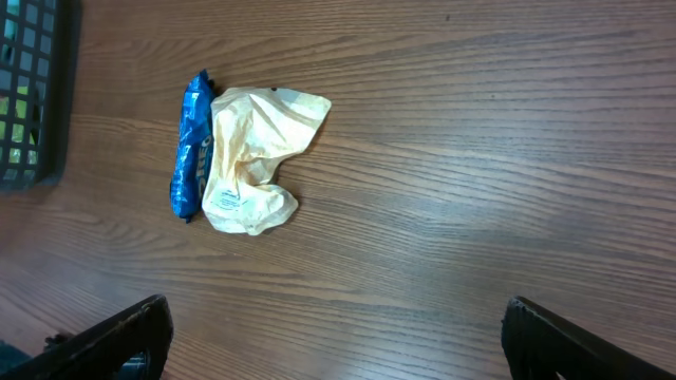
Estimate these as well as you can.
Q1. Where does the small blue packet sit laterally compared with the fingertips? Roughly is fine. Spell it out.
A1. left: seventeen centimetres

